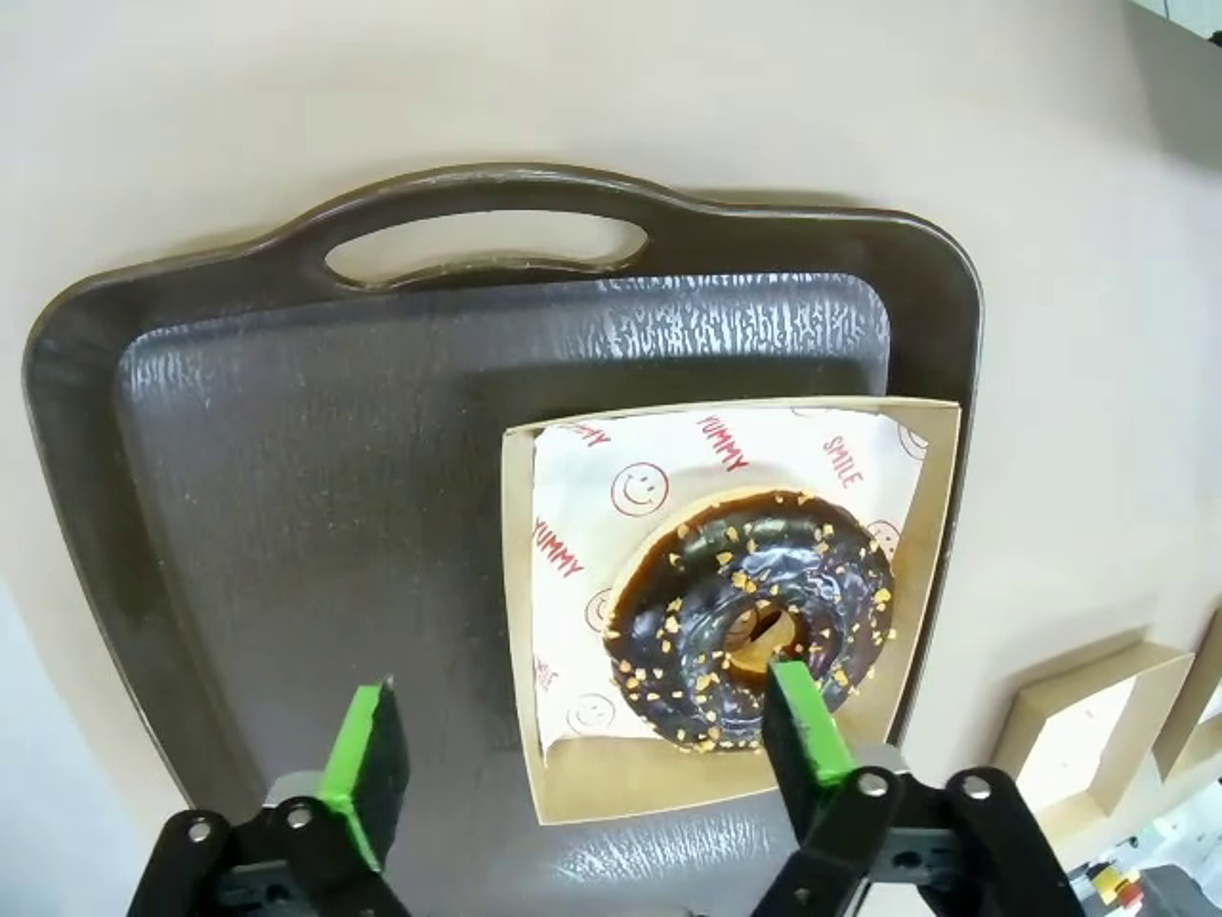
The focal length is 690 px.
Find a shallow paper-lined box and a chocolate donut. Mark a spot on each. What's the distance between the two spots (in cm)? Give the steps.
Shallow paper-lined box: pixel (592, 778), depth ≈ 23.2 cm
Chocolate donut: pixel (778, 554), depth ≈ 19.2 cm
Offset across the image ≈ 10.1 cm
Depth offset = 23.2 − 19.2 = 4.0 cm
Total distance = √(offset across the image² + depth offset²) = √(10.1² + 4.0²) = 10.9 cm
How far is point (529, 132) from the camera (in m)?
0.178
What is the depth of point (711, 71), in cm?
17.8
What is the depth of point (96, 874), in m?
0.271
